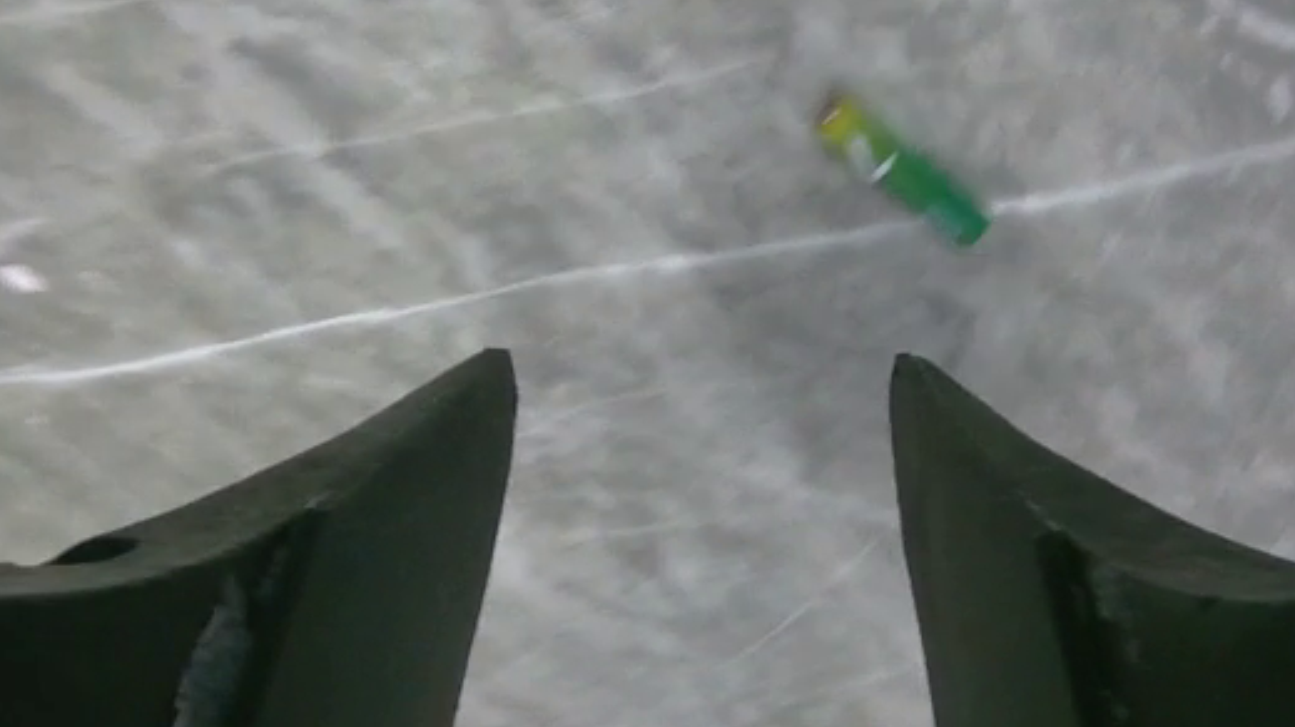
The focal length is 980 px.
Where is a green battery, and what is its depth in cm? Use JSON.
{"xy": [875, 153], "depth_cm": 20.4}
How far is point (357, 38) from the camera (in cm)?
19.4
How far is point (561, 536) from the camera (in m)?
0.253
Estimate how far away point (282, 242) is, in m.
0.213
